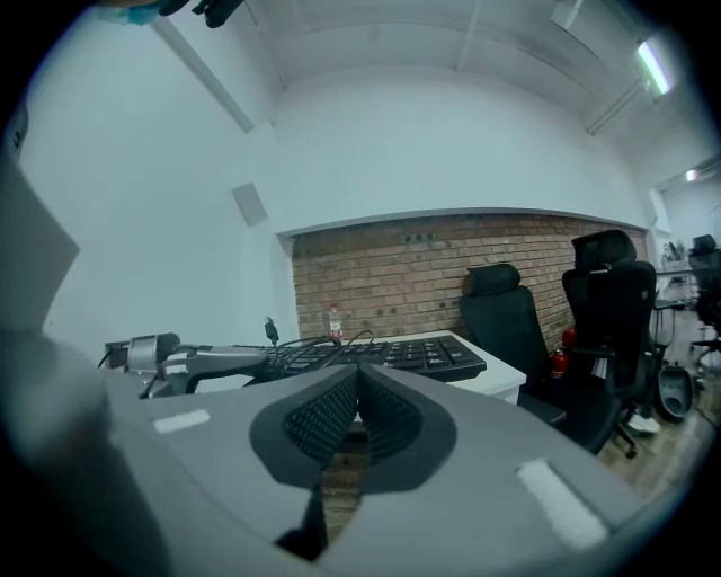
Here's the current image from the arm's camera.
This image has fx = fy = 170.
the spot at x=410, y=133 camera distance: 35 in
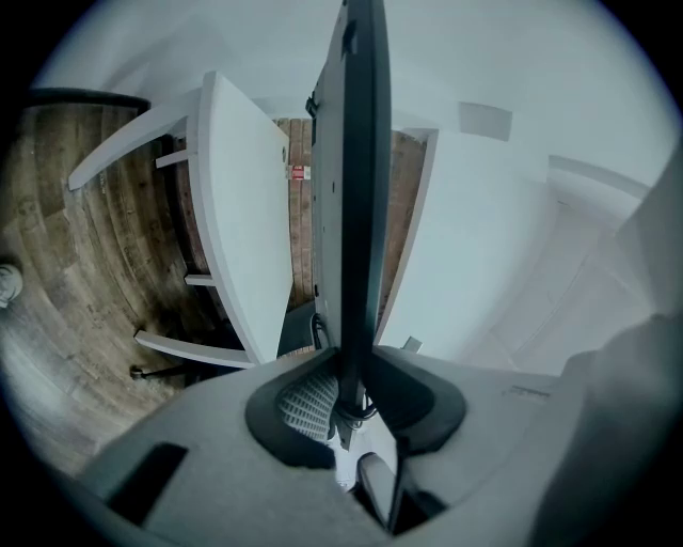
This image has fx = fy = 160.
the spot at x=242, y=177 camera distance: 11 in
